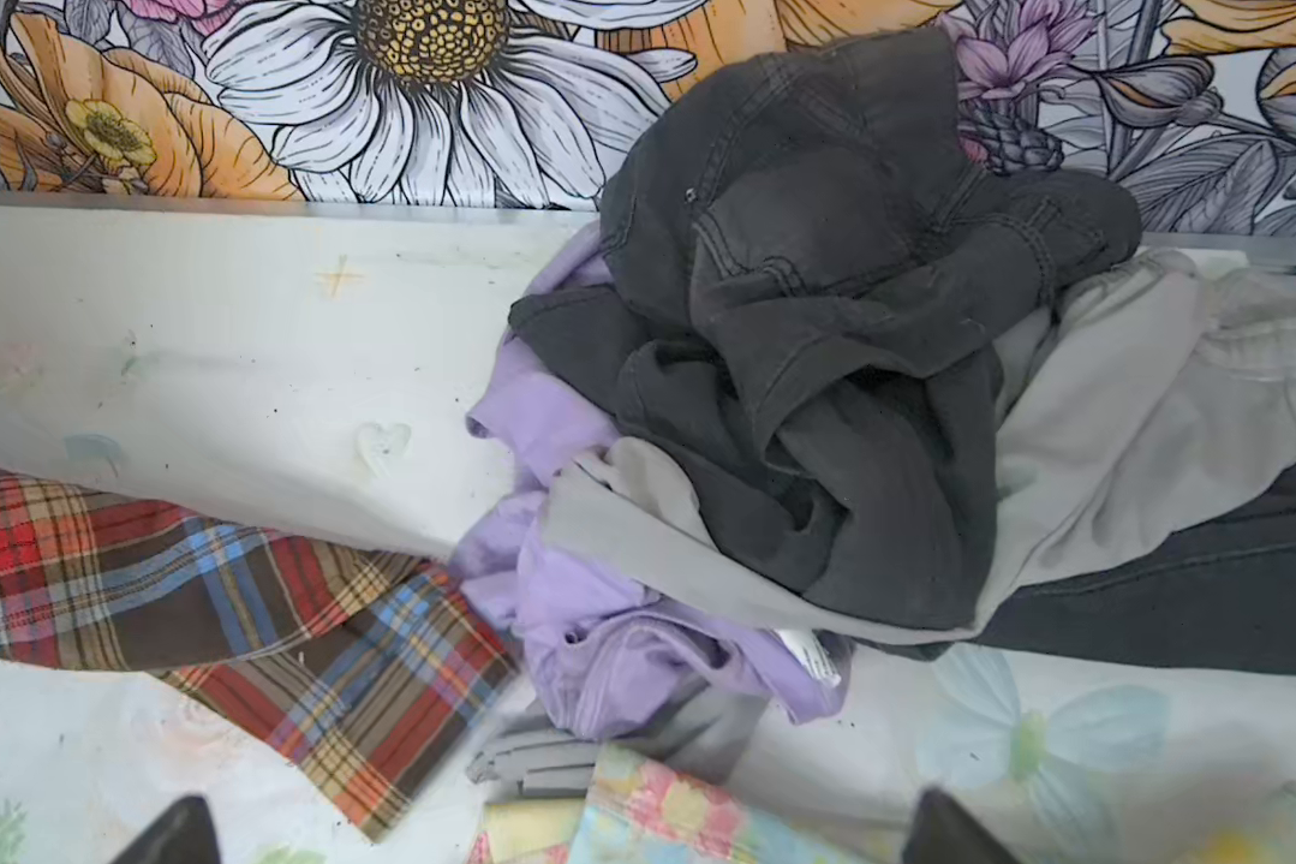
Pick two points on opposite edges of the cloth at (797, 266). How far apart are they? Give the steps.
Real span ≈ 23.6 cm
Opposite edges: (635, 145), (996, 415)
Span in pixels = √((996 - 635)² + (415 - 145)²) = 451 px
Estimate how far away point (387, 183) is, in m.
0.607
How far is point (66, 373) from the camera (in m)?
0.547
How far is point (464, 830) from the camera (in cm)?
37.7
